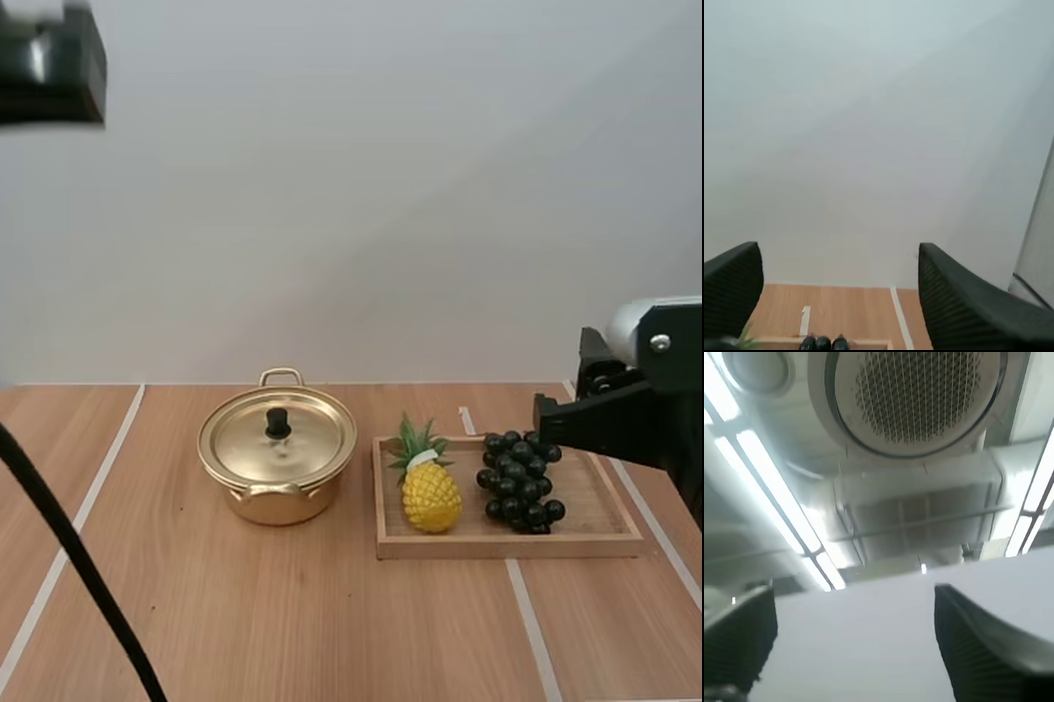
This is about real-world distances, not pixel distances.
Question: How far apart, point to point, are the spot at (998, 62) and the spot at (737, 151)? Use a full sentence.
Answer: distance from the spot at (998, 62) to the spot at (737, 151) is roughly 17.8 inches

Question: What's the camera depth reading for the spot at (957, 185)? Use a full sentence.
Answer: The distance from the camera to the spot at (957, 185) is 20.8 inches.

Question: What's the straight distance from the spot at (727, 155) over to the spot at (1039, 54)? Use a full sentence.
Answer: The 3D distance between the spot at (727, 155) and the spot at (1039, 54) comes to 21.3 inches.

Question: Tell me the distance from the camera to the spot at (727, 155). Use a full sentence.
Answer: The spot at (727, 155) appears at a camera distance of 17.6 inches.

Question: Does the spot at (998, 62) fall at a range of less than 50 inches from the camera? Yes or no?
Answer: Yes.

Question: How long would a straight line from the spot at (931, 124) to the spot at (1053, 14) be? Use a full sentence.
Answer: The direct distance between the spot at (931, 124) and the spot at (1053, 14) works out to 10.3 inches.

